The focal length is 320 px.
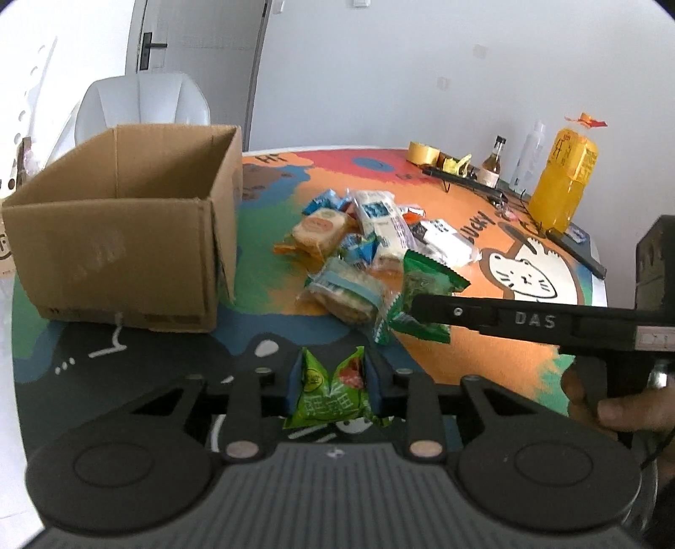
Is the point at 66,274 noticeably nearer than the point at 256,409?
No

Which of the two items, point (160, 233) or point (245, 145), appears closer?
point (160, 233)

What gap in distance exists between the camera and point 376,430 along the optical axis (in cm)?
17.2

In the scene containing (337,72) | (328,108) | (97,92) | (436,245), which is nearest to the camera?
(436,245)

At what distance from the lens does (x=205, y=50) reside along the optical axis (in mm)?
1394

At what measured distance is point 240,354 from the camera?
19.9 centimetres

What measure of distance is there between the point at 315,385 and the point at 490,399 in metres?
0.077

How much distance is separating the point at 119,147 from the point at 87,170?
0.066 metres

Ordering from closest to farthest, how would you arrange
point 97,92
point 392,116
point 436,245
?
point 436,245, point 97,92, point 392,116

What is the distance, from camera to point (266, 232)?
12.92 inches

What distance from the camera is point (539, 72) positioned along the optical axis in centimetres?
68.8

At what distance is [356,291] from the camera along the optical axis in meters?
0.237

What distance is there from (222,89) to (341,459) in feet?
7.074

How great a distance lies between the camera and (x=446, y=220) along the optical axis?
0.464 m

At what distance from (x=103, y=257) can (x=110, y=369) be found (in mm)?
74

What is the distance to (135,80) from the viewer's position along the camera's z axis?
28.99 inches

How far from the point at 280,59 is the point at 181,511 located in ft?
6.738

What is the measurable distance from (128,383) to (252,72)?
2162mm

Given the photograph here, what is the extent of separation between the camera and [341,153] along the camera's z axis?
65.5 centimetres

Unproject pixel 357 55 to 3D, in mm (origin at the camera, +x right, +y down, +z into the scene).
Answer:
(109, -1047, 1173)

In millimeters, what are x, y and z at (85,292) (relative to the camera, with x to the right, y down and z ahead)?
(-161, 6, 157)

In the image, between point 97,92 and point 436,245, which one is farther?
point 97,92

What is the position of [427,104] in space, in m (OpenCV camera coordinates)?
(0.366, -0.692, 1.043)
